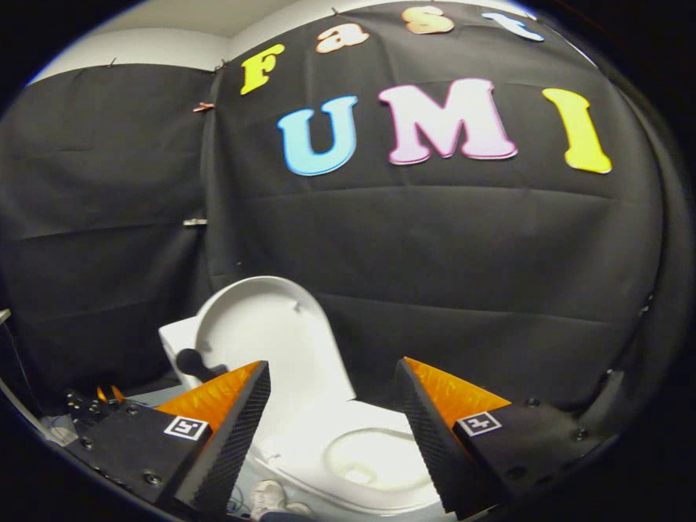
The z-distance from the camera to the toilet lid at pixel column 272, row 340 is 47 centimetres.
From the lens, point column 267, row 184 is about 99 centimetres away.
The camera sees point column 499, row 298 at a depth of 61 centimetres.
Of the two, point column 221, row 239 and point column 152, row 250, the farther is point column 221, row 239.
